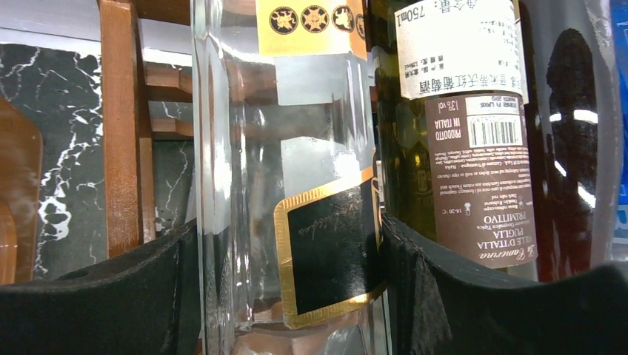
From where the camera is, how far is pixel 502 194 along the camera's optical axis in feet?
0.471

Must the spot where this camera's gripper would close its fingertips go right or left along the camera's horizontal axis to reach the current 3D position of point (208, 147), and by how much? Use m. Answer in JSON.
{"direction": "left", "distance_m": 0.029}

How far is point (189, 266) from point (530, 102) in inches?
8.30

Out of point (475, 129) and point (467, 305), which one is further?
point (475, 129)

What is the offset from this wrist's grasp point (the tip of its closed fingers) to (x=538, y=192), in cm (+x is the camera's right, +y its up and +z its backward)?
(14.8, 1.0, -5.0)

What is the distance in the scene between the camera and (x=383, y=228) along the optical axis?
124 mm

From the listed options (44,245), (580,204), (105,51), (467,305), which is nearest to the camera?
(467,305)

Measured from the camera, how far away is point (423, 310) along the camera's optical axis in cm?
8.6

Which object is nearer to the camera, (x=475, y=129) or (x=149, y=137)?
(x=475, y=129)

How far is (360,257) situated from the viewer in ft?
0.366

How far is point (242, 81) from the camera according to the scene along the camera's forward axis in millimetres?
114

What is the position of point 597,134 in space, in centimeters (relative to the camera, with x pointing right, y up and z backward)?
(16.9, 2.8, -18.9)

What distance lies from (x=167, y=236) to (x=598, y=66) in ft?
0.804

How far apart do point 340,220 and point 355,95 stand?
1.81 inches

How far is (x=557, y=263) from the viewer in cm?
20.1

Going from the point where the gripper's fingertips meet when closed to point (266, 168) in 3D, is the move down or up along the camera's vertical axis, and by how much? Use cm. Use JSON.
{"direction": "up", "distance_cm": 2.2}

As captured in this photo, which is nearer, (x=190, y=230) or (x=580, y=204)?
(x=190, y=230)

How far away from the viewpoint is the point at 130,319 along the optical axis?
7.6cm

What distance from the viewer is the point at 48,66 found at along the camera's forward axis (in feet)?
1.092

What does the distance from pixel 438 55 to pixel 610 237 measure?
166mm

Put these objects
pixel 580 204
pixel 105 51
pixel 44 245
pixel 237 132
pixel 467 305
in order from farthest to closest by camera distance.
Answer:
pixel 44 245 → pixel 580 204 → pixel 105 51 → pixel 237 132 → pixel 467 305

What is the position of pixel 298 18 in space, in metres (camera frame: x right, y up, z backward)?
(-0.006, 0.059, -0.116)

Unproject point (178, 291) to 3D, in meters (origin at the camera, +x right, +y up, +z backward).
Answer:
(-0.044, -0.035, -0.102)

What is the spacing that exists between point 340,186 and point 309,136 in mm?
21

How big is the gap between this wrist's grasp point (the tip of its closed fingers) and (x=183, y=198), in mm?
256

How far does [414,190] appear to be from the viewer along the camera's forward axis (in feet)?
0.519

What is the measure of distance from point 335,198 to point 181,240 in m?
0.053
